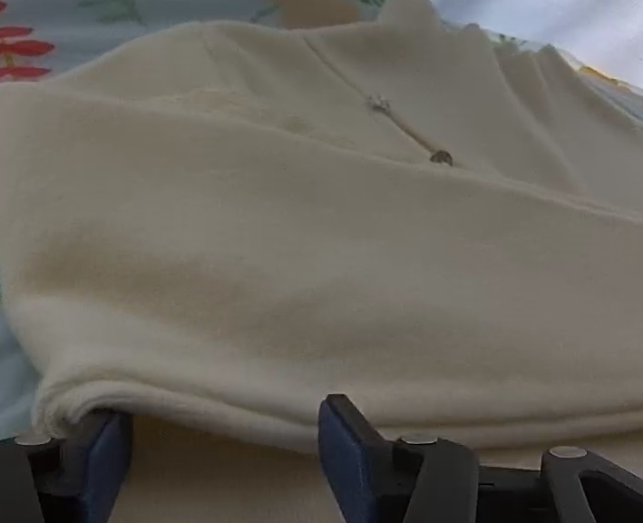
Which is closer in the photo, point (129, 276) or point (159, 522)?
point (159, 522)

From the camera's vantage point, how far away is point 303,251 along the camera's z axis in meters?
0.20

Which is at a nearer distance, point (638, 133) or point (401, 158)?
point (401, 158)

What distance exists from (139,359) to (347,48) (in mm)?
204

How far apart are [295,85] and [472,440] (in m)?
0.16

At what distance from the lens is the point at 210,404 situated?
0.509 ft

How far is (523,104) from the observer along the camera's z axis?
342 millimetres

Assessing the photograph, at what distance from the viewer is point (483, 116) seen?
31.6cm

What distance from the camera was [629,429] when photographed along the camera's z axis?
0.22 m

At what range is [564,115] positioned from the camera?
0.35m

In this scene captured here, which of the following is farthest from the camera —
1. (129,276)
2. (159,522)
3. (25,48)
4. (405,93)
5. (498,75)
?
(498,75)

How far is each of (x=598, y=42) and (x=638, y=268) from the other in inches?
11.49

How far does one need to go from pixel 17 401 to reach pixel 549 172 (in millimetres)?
248

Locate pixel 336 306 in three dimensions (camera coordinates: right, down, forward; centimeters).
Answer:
(0.5, 1.3, 19.6)

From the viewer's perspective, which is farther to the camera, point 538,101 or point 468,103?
point 538,101

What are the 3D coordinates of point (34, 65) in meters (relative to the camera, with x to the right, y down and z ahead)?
(-0.114, -0.079, 0.248)

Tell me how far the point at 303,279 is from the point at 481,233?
0.260 feet

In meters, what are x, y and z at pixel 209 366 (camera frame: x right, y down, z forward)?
(-0.027, 0.026, 0.163)

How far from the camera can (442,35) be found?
343 mm

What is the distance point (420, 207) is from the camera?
0.781 feet

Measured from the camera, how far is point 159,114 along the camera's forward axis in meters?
0.21

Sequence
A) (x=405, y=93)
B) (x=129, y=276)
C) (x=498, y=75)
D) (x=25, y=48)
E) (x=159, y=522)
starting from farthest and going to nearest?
(x=498, y=75), (x=405, y=93), (x=25, y=48), (x=129, y=276), (x=159, y=522)

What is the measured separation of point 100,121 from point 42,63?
2.85 inches
